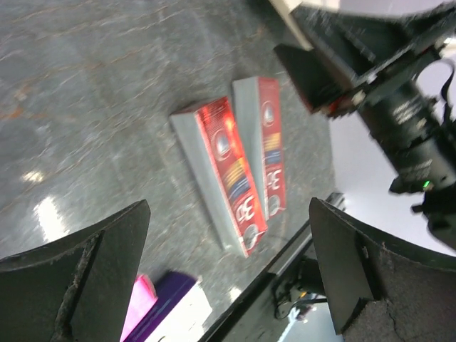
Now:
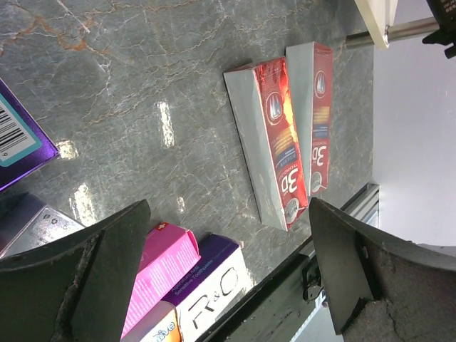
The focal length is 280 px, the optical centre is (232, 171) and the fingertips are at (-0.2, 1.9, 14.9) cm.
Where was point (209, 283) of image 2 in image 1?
[168, 322]
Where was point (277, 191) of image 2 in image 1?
[232, 221]
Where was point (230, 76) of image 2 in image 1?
[176, 118]
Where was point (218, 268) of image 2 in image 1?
[177, 306]
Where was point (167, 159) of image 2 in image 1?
[118, 207]
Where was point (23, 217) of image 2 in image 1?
out of view
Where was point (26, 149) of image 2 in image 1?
out of view
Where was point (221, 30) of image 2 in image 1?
[164, 76]
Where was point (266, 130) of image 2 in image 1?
[215, 167]
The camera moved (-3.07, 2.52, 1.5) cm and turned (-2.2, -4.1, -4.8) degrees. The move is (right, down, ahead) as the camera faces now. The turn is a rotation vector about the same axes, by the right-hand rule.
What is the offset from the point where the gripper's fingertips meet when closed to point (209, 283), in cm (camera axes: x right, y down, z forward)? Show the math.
Match in image 1: (168, 322)
Lens distortion: small
Corrected for the turn = (168, 322) rotated by (2.2, 4.1, 4.8) degrees = (178, 301)
Shift in x = 178 - 209 = -31 px
Pixels from centre = 178 - 232 = -54 px
Depth = (focal length × move right - pixels from centre × move ahead) / shift = (280 × (-3.07) - (-54) × 1.5) / (-31) = (-859.6 - (-81)) / (-31) = -778.6 / (-31) = 25.1 cm
Right of the camera = (x - centre x) × depth / focal length = (209 - 232) × 25.1 / 280 = -2.1 cm
Down from the camera = (y - centre y) × depth / focal length = (283 - 171) × 25.1 / 280 = 10.0 cm
Offset = (right, down, depth) - fingertips = (-2.1, 10.0, 25.1) - (-0.2, 1.9, 14.9) = (-1.9, 8.1, 10.2) cm
Between the fingers? no
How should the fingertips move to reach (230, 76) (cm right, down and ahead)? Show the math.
Match in image 1: (176, 118)
Lens distortion: small
Corrected for the turn = (176, 118) rotated by (2.2, 4.1, 4.8) degrees = (201, 104)
Shift in x = 201 - 230 = -29 px
Pixels from centre = 201 - 232 = -31 px
Depth = (focal length × move right - pixels from centre × move ahead) / shift = (280 × (-3.07) - (-31) × 1.5) / (-29) = (-859.6 - (-46.5)) / (-29) = -813.1 / (-29) = 28.0 cm
Right of the camera = (x - centre x) × depth / focal length = (230 - 232) × 28.0 / 280 = -0.2 cm
Down from the camera = (y - centre y) × depth / focal length = (76 - 171) × 28.0 / 280 = -9.5 cm
Offset = (right, down, depth) - fingertips = (-0.2, -9.5, 28.0) - (-0.2, 1.9, 14.9) = (0.0, -11.4, 13.1) cm
Between the fingers? no
